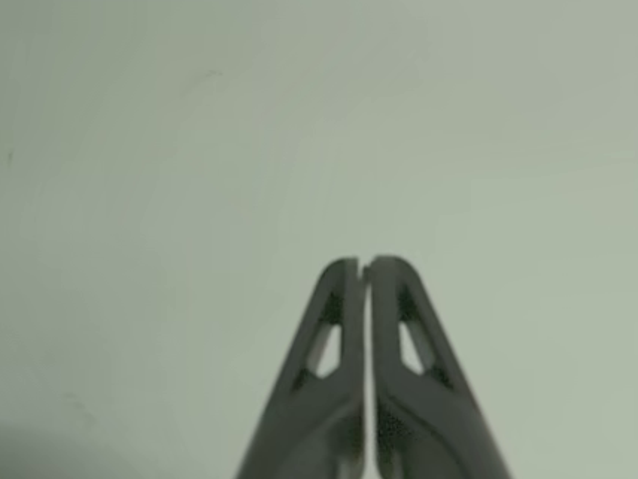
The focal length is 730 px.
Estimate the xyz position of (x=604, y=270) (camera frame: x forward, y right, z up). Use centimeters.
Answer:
(65.8, 26.2, -2.8)

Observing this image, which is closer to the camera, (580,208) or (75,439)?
(580,208)

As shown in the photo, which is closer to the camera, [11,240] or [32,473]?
[11,240]

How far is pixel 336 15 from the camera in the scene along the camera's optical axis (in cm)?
56.0

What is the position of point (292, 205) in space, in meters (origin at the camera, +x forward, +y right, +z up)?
(0.646, -0.023, 0.031)

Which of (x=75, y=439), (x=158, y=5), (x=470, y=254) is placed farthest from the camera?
(x=75, y=439)

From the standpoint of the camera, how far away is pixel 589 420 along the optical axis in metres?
0.747

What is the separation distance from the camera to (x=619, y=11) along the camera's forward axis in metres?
0.544

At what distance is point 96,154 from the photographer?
0.632 meters

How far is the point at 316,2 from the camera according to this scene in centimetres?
55.5

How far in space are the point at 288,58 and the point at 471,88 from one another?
15.0 cm

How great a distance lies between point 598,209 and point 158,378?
1.511ft

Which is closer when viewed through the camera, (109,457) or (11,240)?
(11,240)

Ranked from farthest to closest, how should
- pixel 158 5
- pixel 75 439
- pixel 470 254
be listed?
pixel 75 439 → pixel 470 254 → pixel 158 5

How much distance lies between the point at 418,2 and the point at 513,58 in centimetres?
8.9

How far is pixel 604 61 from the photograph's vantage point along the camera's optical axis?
563mm

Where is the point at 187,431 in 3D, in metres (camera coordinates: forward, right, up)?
(0.791, -0.141, -0.206)

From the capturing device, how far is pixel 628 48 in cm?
55.7

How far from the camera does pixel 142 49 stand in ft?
1.914

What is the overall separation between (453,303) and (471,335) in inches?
1.60

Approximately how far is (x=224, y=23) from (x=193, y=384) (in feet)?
1.229

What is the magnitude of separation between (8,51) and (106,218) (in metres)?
0.163

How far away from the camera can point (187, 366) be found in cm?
74.6
